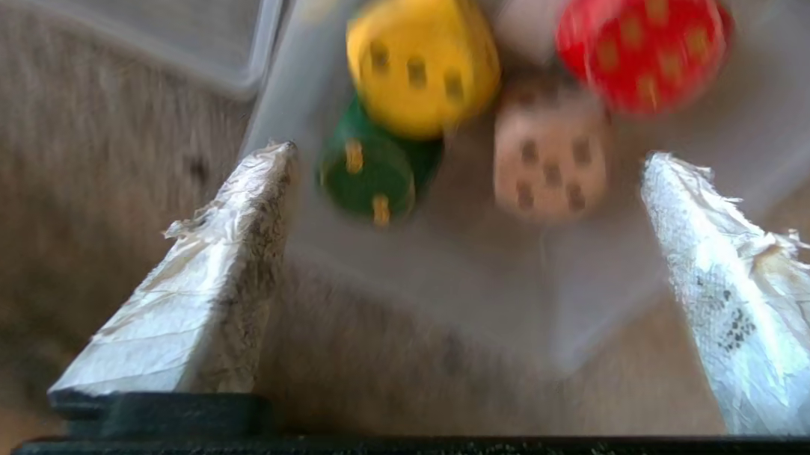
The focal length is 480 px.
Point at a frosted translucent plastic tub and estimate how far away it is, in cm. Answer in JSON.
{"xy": [537, 287], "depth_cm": 30.2}
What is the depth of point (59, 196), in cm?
32.2
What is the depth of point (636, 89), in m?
0.171
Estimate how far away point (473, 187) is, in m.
0.264
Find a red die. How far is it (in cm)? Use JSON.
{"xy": [647, 25], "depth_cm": 15.9}
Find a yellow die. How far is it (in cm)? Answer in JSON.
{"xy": [420, 46], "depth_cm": 17.2}
